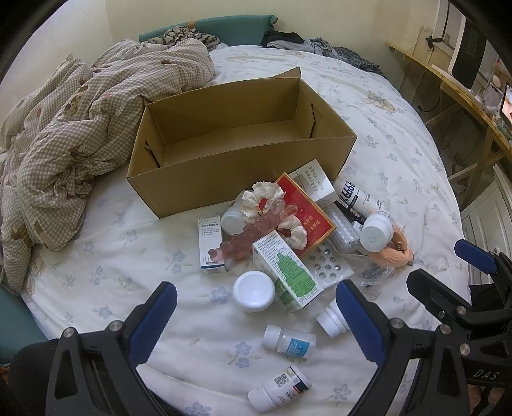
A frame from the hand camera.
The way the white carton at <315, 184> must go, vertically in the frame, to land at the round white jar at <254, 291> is down.
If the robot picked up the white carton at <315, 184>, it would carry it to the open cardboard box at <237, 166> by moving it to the left in the frame.
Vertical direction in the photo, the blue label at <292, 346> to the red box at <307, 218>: up.
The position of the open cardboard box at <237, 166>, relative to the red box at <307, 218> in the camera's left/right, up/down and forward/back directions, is 2.8 in left, 2.1 in up and 0.4 in forward.
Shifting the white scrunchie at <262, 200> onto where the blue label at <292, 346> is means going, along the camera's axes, 1.1 in right, 5.5 in down and 1.3 in back.
